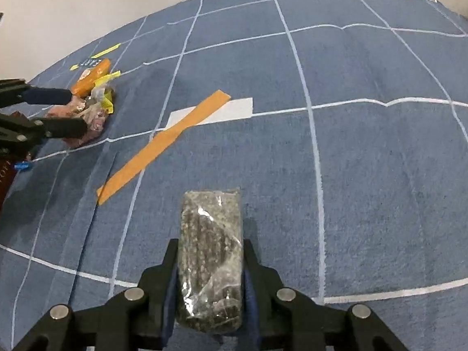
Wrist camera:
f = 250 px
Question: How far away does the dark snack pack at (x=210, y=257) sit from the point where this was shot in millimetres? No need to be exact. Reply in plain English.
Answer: The dark snack pack at (x=210, y=257) sits about 96mm away.

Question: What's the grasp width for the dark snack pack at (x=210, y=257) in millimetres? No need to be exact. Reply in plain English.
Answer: Close to 27mm.

